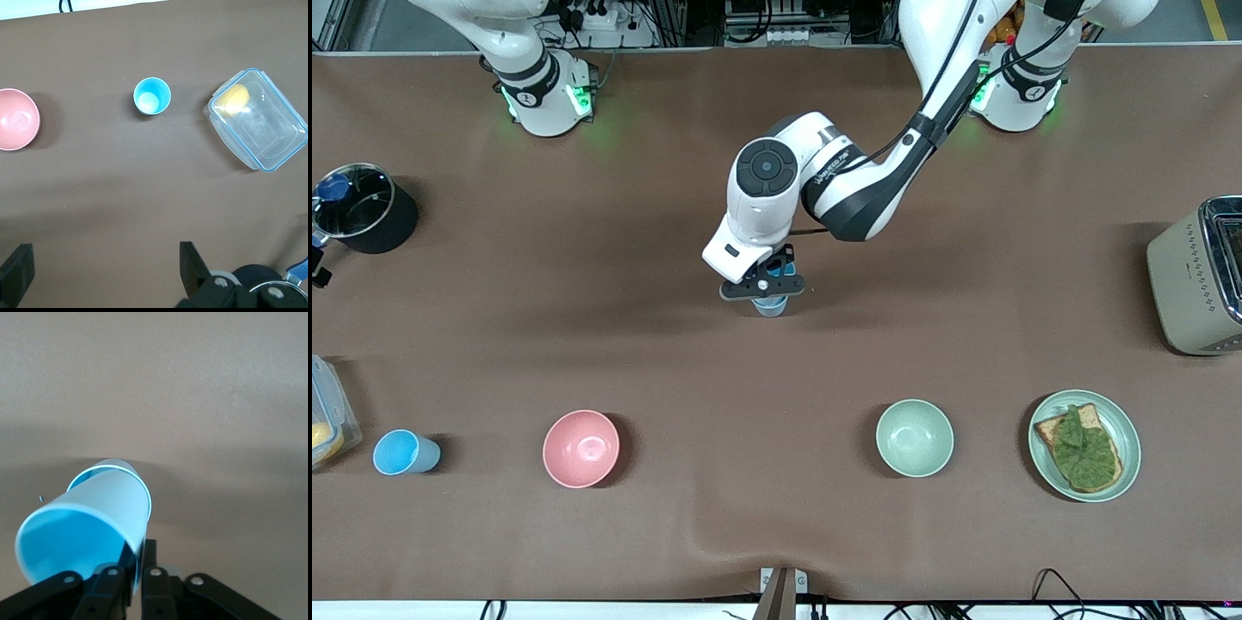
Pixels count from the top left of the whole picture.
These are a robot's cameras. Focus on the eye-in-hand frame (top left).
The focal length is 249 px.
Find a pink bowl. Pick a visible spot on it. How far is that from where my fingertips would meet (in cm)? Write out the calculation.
Where the fingertips would meet: pixel (107, 245), depth: about 16.4 cm
Pink bowl: pixel (9, 119), depth: about 57.5 cm
Ahead = object depth - fingertip depth = 57.5 - 16.4 = 41.1 cm
Right of the fingertips: about -25.6 cm
Down from the fingertips: about -14.2 cm
Straight-line distance = sqrt(ahead^2 + right^2 + down^2) = sqrt(41.1^2 + (-25.6)^2 + (-14.2)^2) = 50.5 cm
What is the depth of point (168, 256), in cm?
59.8
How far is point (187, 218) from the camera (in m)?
0.60
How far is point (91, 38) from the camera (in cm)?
58.8
